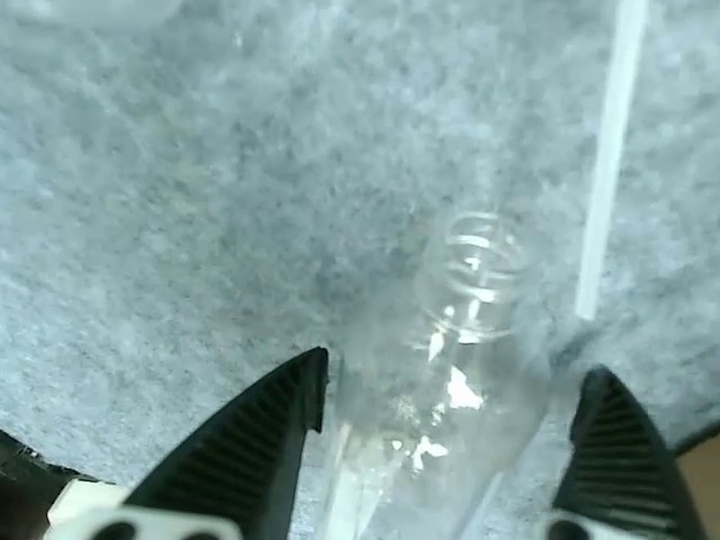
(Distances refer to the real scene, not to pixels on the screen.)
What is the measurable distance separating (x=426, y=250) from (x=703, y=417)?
79 millimetres

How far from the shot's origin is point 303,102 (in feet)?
0.300

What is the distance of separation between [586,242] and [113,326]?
0.126m

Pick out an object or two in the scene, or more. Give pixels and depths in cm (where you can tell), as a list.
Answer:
- clear bottle (461,339)
- thin white tube (608,169): 8.8 cm

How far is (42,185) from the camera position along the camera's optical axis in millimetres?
115

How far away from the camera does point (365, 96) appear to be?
8.9 cm

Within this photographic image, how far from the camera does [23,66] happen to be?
0.319ft

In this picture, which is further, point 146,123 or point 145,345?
point 145,345

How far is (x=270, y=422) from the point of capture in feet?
0.329

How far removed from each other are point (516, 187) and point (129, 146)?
7.8 cm

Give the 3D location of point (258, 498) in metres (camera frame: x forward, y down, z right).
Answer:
(0.086, 0.038, -0.019)

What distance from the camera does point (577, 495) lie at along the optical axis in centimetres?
8.3

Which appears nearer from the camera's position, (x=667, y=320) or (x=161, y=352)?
(x=667, y=320)

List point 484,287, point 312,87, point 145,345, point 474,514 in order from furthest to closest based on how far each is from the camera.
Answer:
point 474,514, point 145,345, point 484,287, point 312,87

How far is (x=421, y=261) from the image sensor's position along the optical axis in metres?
0.109

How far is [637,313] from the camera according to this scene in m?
0.106

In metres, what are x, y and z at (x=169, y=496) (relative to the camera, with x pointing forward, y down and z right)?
(0.081, 0.036, -0.032)

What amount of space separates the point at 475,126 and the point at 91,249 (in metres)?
0.097
